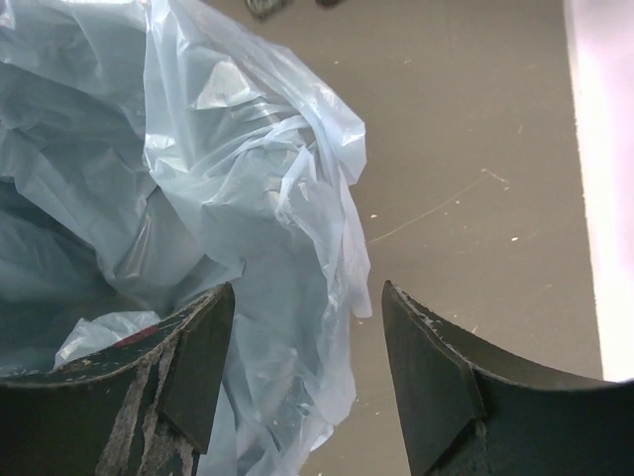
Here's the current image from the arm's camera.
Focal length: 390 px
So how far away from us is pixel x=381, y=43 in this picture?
Around 43.0 centimetres
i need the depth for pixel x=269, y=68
Around 14.3 centimetres
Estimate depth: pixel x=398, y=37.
Around 43.6 centimetres
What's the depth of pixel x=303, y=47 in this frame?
Around 40.4 centimetres
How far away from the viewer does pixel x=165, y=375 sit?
Around 8.2 centimetres
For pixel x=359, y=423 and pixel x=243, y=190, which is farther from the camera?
Pixel x=359, y=423
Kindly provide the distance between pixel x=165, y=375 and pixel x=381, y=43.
Around 44.1 centimetres
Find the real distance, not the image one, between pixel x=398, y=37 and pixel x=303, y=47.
Around 11.4 centimetres
